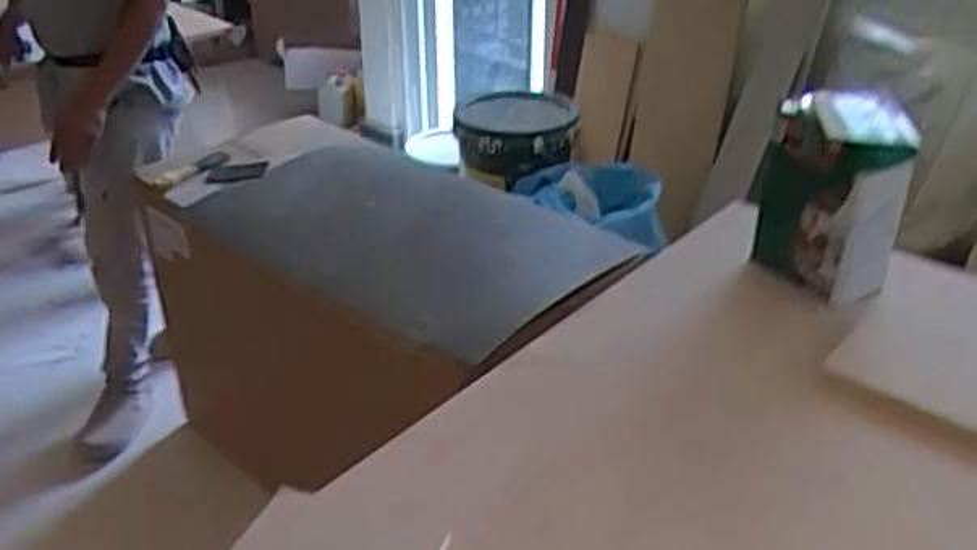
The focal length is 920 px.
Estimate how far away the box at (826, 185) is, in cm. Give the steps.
Opposite edges: (883, 94), (828, 304)
Actual span ≈ 27.9 cm
Span in pixels = √((883 - 828)² + (304 - 94)²) = 217 px
Distance from the camera = focal length · actual span / span in pixels = 920 · 27.9 / 217 = 118.3 cm
